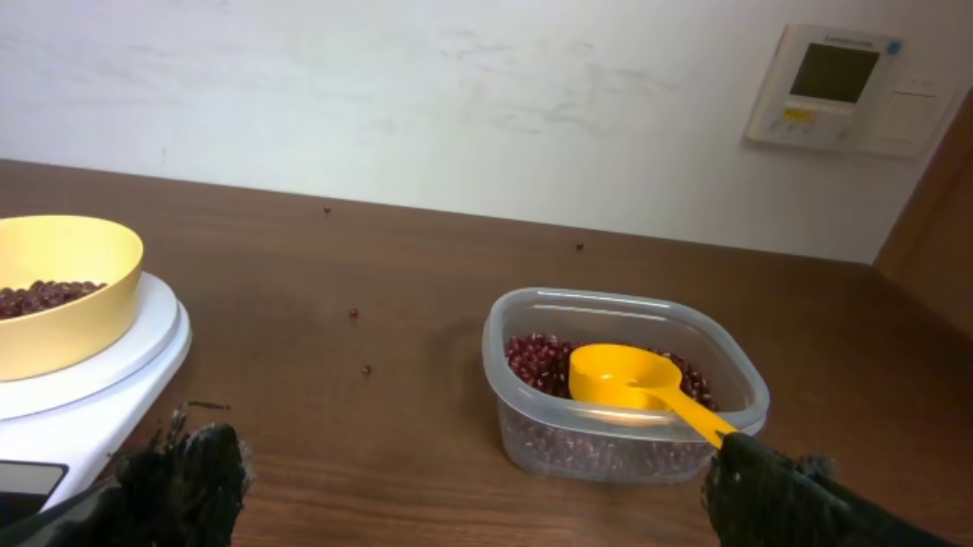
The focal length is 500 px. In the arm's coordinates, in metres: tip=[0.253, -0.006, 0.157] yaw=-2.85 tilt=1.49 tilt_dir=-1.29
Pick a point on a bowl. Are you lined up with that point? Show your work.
Bowl: at (57, 289)
Going straight down, the gripper lands: below the image
Error right in the image: about -0.257 m
Error up in the image: about 0.196 m
Image right, in the arm's axes = (cos(yaw), sin(yaw)) = (cos(-2.85), sin(-2.85)) = (-0.958, -0.287)
Image up, in the arm's axes = (-sin(yaw), cos(yaw)) = (0.287, -0.958)
Move = error right * image right + error up * image up = -0.257 * (-0.958, -0.287) + 0.196 * (0.287, -0.958) = (0.302, -0.114) m
Goal = tip + move = (0.253, -0.006) + (0.302, -0.114) = (0.555, -0.120) m
Distance to move = sqrt(0.302^2 + (-0.114)^2) = 0.323 m
Lined up (within 0.02 m)? 0.323 >= 0.02, so no
